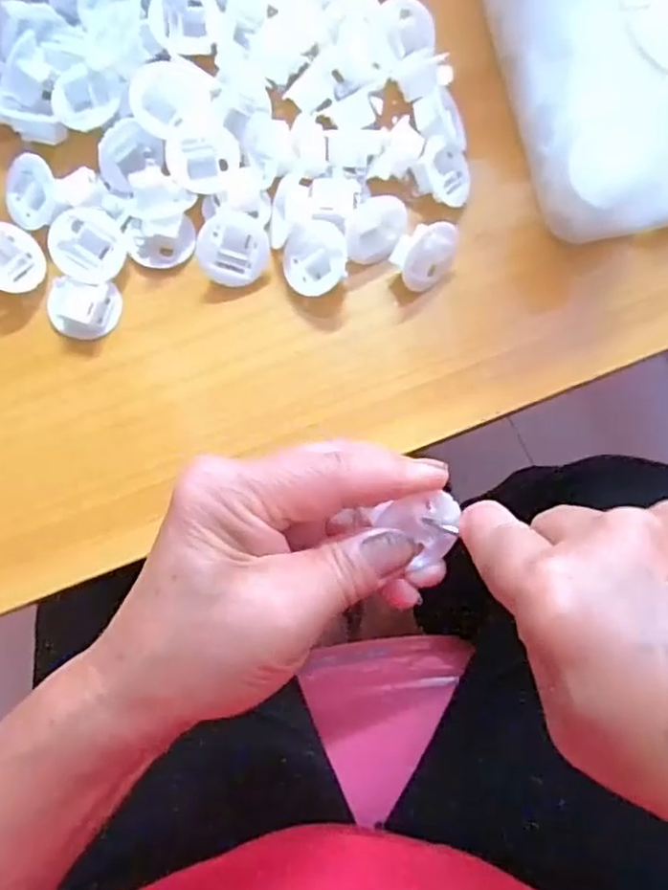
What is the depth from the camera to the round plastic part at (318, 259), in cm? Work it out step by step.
Edges: (314, 220), (314, 297)
Actual span parallel to the image plane ≈ 3.6 cm
Span in pixels = 297 − 220 = 77 px
Focal length ≈ 670 px
Distance from the camera = focal length × actual span ÷ span in pixels = 670 × 3.6 ÷ 77 = 31.3 cm
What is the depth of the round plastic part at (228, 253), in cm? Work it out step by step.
Edges: (232, 209), (232, 287)
Actual span parallel to the image plane ≈ 3.7 cm
Span in pixels = 287 − 209 = 78 px
Distance from the camera = focal length × actual span ÷ span in pixels = 670 × 3.7 ÷ 78 = 31.8 cm
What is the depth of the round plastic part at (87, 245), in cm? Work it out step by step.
Edges: (47, 245), (126, 245)
Actual span parallel to the image plane ≈ 3.7 cm
Span in pixels = 126 − 47 = 79 px
Distance from the camera = focal length × actual span ÷ span in pixels = 670 × 3.7 ÷ 79 = 31.4 cm
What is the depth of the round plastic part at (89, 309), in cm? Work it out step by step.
Edges: (46, 309), (122, 309)
Actual span parallel to the image plane ≈ 3.5 cm
Span in pixels = 122 − 46 = 76 px
Distance from the camera = focal length × actual span ÷ span in pixels = 670 × 3.5 ÷ 76 = 30.9 cm
